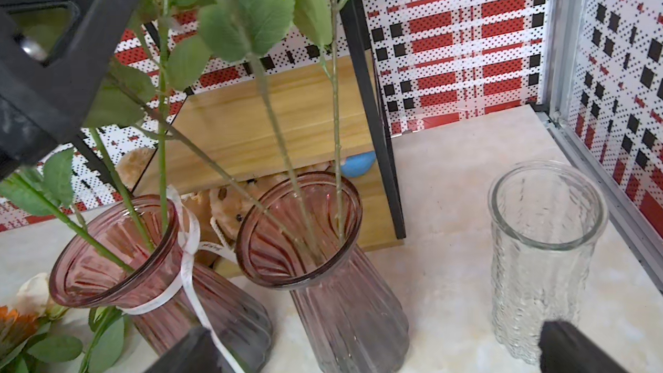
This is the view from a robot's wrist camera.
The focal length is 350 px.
[request] To have a horizontal scan of the image reach the ribboned ribbed vase near x=152, y=273 only after the plain ribbed vase near x=326, y=278, should it begin at the right or left edge?
[A] left [B] right
[reply] B
[request] If a scanner read the photo column by column starting from the right, which would it reach first: the plain ribbed vase near x=326, y=278 or the ribboned ribbed vase near x=152, y=273?
[A] the plain ribbed vase [B] the ribboned ribbed vase
[reply] A
